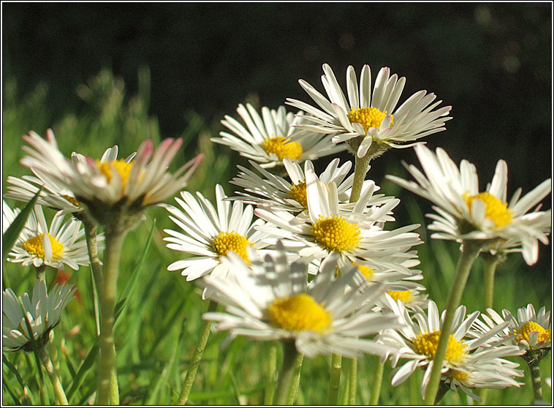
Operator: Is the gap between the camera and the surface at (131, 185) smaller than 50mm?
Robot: No.
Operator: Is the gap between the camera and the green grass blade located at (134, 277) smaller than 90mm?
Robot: No.
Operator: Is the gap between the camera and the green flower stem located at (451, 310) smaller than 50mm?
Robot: No.
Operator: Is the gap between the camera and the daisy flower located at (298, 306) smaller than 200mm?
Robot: Yes.
